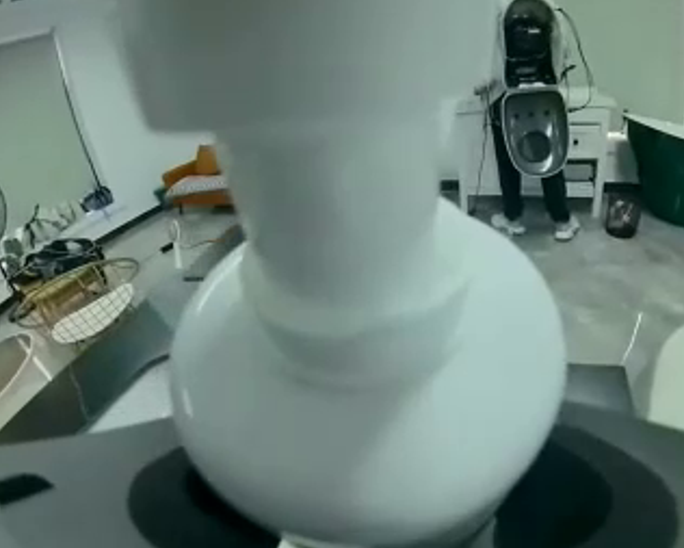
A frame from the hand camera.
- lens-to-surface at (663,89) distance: 1.42 m
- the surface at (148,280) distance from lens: 2.49 m
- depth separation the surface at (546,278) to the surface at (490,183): 0.54 m
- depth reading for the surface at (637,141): 1.40 m
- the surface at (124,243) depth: 3.38 m
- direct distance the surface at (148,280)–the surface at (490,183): 2.67 m
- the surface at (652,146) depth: 1.30 m
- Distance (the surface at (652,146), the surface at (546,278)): 1.10 m
